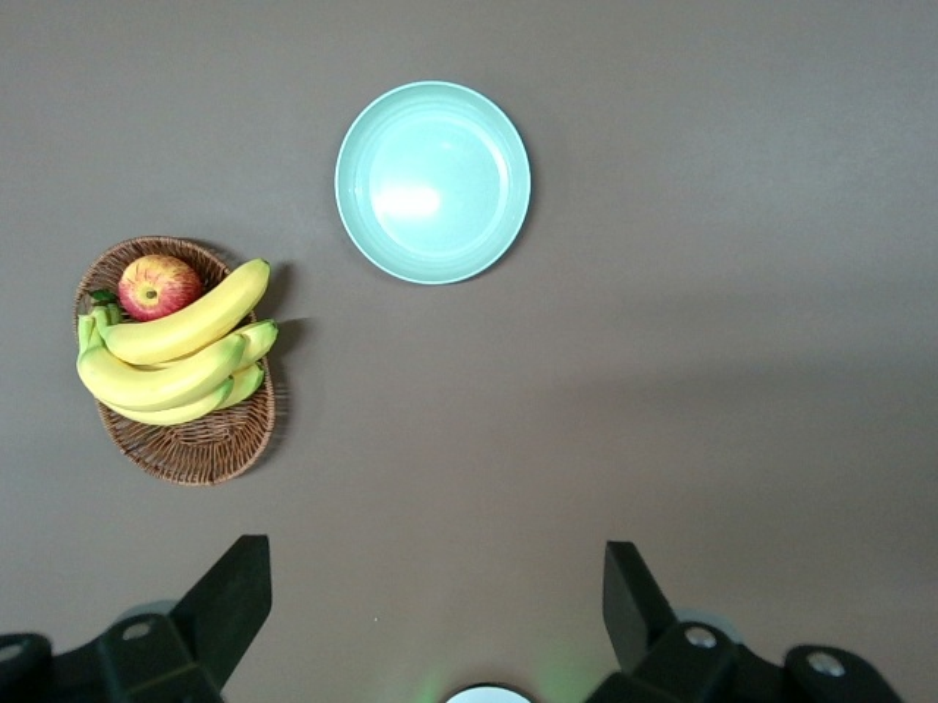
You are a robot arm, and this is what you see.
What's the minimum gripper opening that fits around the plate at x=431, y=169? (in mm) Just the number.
197

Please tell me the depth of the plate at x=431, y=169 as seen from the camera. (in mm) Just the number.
587

